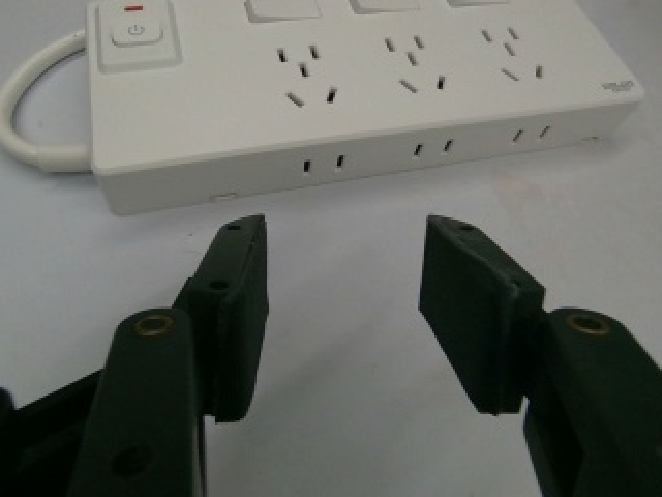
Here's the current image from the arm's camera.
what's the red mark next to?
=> The red mark is next to the power symbol, on the switch at the left end of the power strip.
What distance is pixel column 201, row 145 from the camera at?
=> 0.147 m
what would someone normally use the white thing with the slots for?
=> It's used to plug in several electrical devices from one wall outlet.
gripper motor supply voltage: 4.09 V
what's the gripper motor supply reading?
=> 4.09 V
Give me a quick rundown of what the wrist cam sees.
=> A white power strip with several sockets and switches lies on a pale surface, with its cord looping out on the left. The dark gripper's two fingers are open in the foreground with nothing between them.
Need depth of the power button at column 135, row 32 from the camera.
=> 0.163 m
